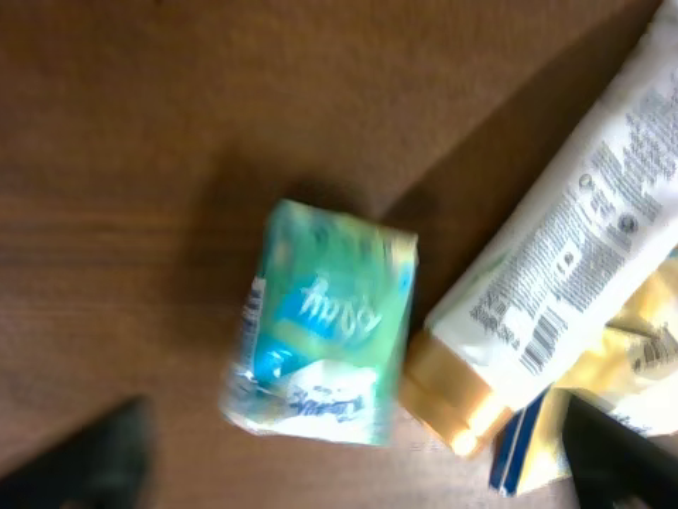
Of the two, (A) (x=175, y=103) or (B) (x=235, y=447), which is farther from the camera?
(B) (x=235, y=447)

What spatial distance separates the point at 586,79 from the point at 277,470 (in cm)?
21.6

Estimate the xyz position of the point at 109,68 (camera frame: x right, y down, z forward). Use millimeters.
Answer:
(-74, -60, 151)

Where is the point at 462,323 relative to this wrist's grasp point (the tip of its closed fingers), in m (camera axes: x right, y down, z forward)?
(0.043, -0.008, 0.074)

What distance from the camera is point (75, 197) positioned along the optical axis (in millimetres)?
156

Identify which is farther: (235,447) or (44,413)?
(235,447)

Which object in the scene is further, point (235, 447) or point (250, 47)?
point (235, 447)

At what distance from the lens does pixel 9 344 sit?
6.36 inches

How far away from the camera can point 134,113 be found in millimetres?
155

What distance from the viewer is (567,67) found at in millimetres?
192

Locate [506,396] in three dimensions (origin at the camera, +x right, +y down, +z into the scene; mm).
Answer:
(61, 52, 164)

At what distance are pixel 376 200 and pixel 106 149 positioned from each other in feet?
0.320

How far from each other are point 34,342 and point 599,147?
0.224 metres

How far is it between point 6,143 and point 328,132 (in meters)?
0.105

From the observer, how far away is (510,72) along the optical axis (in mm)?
186

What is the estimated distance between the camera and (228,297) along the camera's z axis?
17.6cm

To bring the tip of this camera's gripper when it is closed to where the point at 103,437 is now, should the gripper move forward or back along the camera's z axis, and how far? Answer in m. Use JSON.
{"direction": "back", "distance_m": 0.019}

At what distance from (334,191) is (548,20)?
4.51 inches

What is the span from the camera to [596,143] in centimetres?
18.0

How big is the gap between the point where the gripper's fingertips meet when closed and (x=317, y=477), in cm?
12.6

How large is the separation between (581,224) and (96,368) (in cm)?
18.9

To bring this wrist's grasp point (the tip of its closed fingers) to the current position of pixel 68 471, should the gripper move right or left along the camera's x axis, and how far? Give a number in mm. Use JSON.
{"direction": "left", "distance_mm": 42}

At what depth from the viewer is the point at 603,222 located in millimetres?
171

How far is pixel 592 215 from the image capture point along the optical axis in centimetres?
17.1

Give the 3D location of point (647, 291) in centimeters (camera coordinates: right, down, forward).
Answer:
(13.3, 1.6, 19.2)
